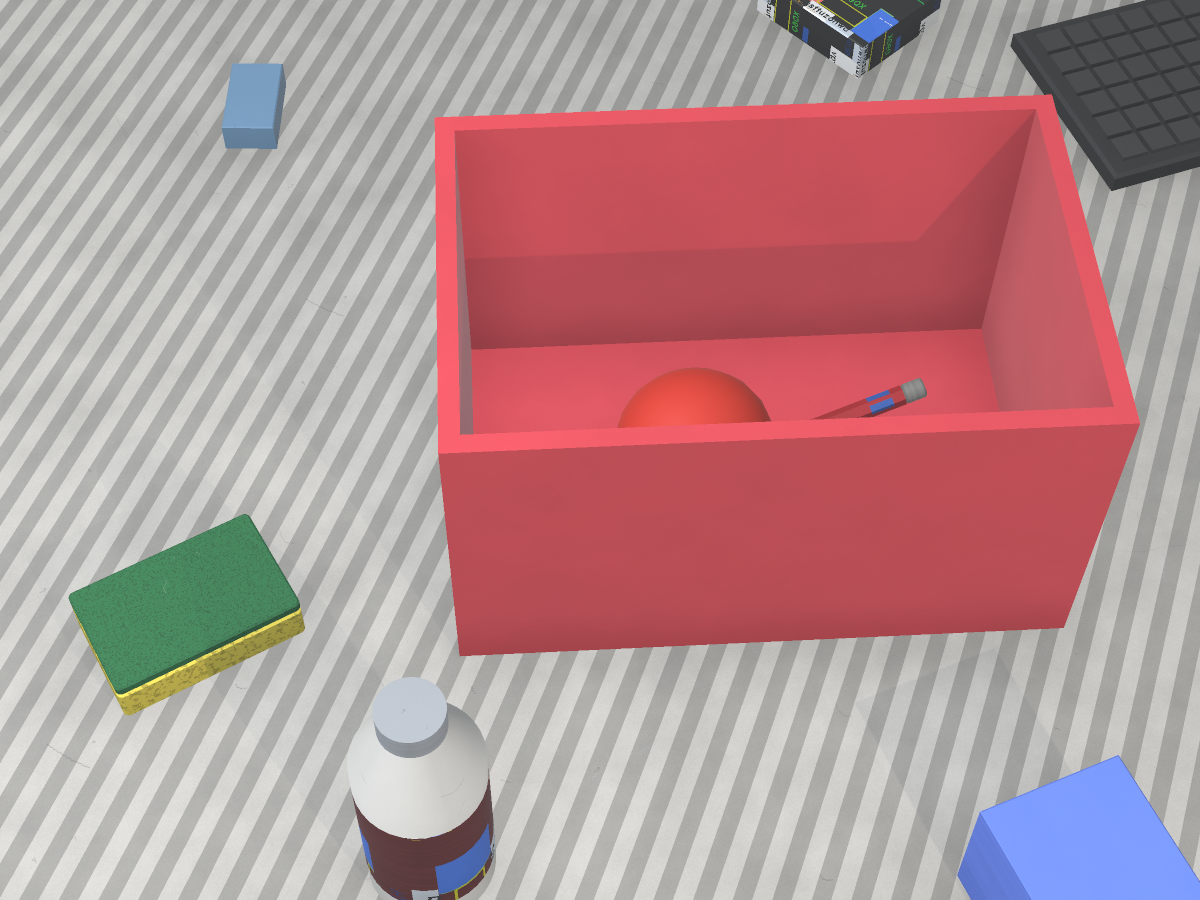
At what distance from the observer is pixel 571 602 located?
3.097 ft

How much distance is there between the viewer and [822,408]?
1.07m

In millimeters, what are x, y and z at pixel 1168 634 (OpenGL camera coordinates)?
(282, -91, -988)

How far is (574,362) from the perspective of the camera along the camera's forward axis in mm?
1083

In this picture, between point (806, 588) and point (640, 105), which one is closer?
point (806, 588)

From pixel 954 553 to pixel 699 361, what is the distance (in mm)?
215

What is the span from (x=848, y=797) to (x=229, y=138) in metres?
0.54

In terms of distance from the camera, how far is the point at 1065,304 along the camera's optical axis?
3.040ft

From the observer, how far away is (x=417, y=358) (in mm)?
1088

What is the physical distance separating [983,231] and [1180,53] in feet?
0.87

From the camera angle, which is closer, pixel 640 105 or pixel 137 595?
pixel 137 595

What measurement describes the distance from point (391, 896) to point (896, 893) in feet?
0.75

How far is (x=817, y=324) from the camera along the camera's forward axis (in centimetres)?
108.7

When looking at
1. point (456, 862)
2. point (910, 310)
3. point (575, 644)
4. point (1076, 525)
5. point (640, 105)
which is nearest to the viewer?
point (456, 862)

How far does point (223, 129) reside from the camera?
1168 millimetres

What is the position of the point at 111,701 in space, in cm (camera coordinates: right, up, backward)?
(-23.6, -12.2, -96.3)

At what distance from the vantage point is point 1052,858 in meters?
0.84
